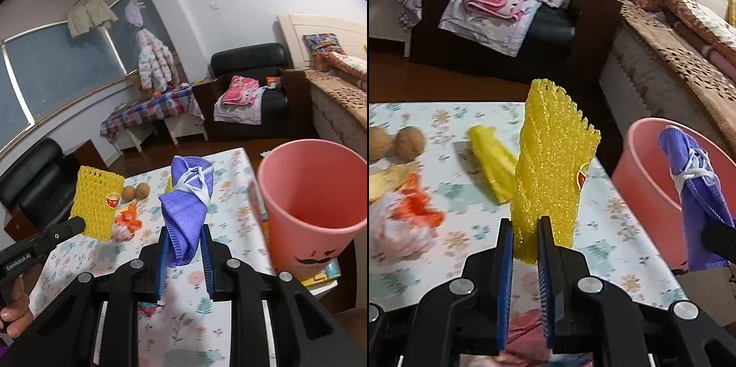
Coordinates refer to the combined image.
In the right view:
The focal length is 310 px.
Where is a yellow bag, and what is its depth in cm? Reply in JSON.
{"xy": [492, 169], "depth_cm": 30.7}
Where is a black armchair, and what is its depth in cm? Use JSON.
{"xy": [547, 30], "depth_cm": 130.3}
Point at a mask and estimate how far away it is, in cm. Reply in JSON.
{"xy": [695, 191], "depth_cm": 16.9}
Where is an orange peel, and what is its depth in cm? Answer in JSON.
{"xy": [377, 186], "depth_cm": 26.2}
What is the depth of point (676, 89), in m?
0.860
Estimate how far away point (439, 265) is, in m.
0.233
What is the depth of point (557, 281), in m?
0.082
